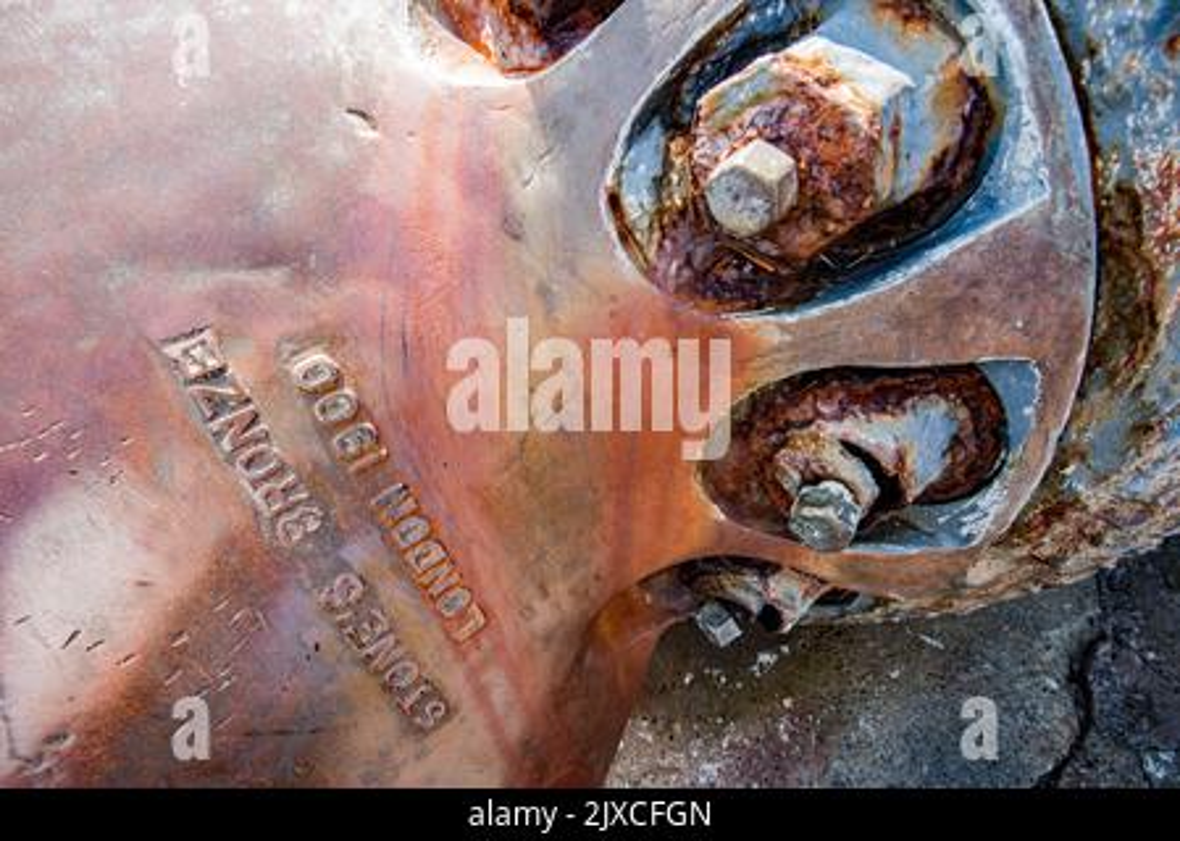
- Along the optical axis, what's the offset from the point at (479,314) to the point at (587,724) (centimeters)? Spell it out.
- seventeen centimetres
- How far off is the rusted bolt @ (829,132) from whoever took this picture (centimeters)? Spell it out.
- ninety-eight centimetres
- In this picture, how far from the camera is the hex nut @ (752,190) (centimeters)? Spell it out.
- ninety-eight centimetres
